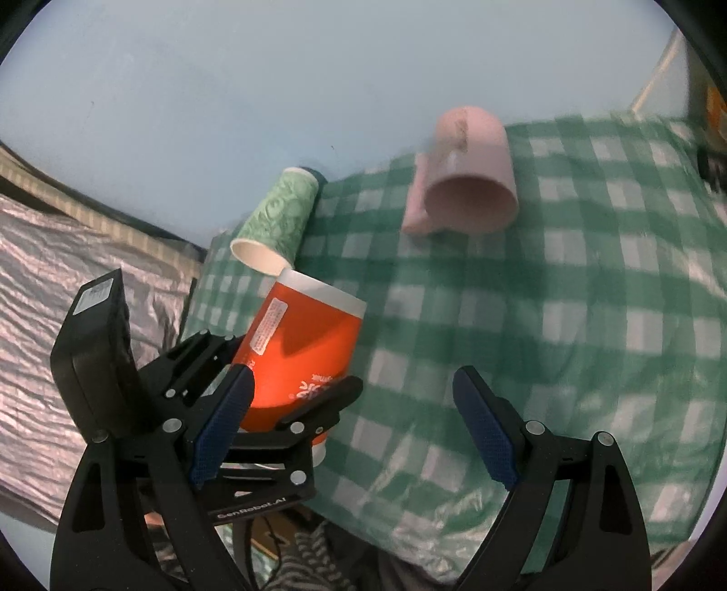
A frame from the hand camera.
**How far into the scene is the surface at (581, 198), counting from the camera, in millimetres? No need to be exact. Just the number.**
165

**Could you check which is nearer to the camera, the surface at (483, 418) or the surface at (321, 502)?**
surface at (483, 418)

**Checking: how far is the surface at (560, 189) from my camera right now, in millimetres? No need to be exact. Just the number.**
179

**Calculate the distance from the surface at (290, 396) to the surface at (321, 502). (in millimetres) No need to be exact. Just the number.**
156

